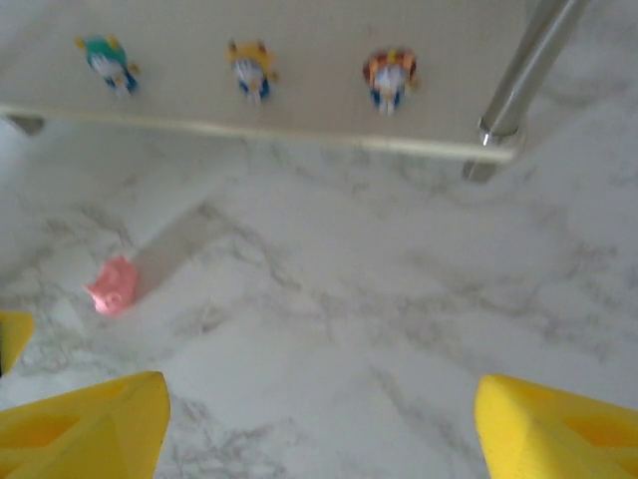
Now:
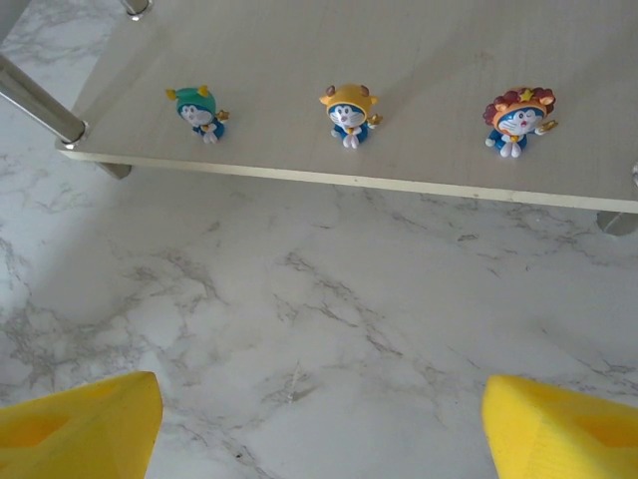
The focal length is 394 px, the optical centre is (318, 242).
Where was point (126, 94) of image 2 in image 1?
[33, 47]
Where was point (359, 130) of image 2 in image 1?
[260, 86]
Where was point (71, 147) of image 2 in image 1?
out of view
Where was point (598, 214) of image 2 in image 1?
[463, 167]
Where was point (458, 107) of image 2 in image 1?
[347, 70]
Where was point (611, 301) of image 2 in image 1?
[470, 236]
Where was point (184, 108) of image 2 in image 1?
[93, 55]
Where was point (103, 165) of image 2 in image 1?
[11, 120]
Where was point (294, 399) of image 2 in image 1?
[204, 331]
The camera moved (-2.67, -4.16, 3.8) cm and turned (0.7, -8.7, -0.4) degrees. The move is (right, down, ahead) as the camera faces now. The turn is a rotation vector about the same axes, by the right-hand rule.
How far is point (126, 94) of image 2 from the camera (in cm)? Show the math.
In image 1: (33, 47)
Lens distortion: small
With the camera's turn undone = (33, 47) rotated by (-0.7, 8.7, 0.4) degrees = (118, 68)
Disparity in y = 68 - 94 = -26 px
Pixels from centre = 68 - 242 = -174 px
Depth = (focal length * move down - pixels from centre * move ahead) / disparity = (394 * (-4.16) - (-174) * 3.8) / (-26) = (-1639.04 - (-661.2)) / (-26) = -977.84 / (-26) = 37.6 cm
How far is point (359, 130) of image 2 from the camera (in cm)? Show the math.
In image 1: (260, 86)
Lens distortion: small
With the camera's turn undone = (260, 86) rotated by (-0.7, 8.7, 0.4) degrees = (321, 93)
Disparity in x = 321 - 359 = -38 px
Pixels from centre = 321 - 318 = 3 px
Depth = (focal length * move right - pixels from centre * move ahead) / disparity = (394 * (-2.67) - 3 * 3.8) / (-38) = (-1051.98 - 11.4) / (-38) = -1063.38 / (-38) = 28.0 cm
